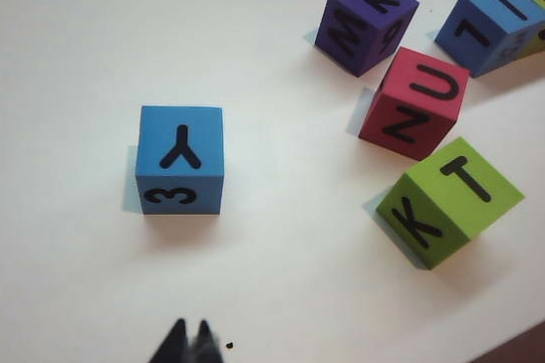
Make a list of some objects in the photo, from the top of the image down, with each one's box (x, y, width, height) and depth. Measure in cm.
red letter cube: [359, 48, 110, 112], 29.8 cm
blue letter cube: [136, 106, 88, 108], 25.5 cm
green letter cube: [377, 138, 146, 131], 25.8 cm

